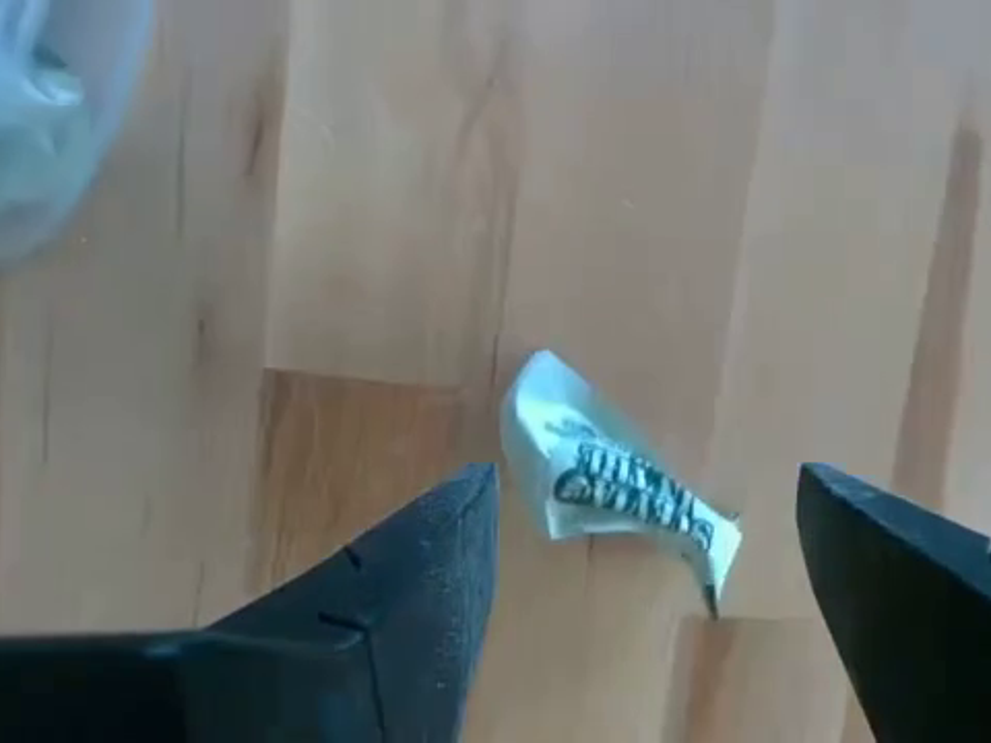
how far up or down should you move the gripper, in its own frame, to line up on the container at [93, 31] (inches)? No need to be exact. Up by 3 in.
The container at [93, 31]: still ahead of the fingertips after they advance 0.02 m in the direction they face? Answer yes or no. Yes.
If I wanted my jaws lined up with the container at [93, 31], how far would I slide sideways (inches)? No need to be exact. Left by 4 in.
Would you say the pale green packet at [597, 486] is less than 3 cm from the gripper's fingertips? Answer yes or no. Yes.
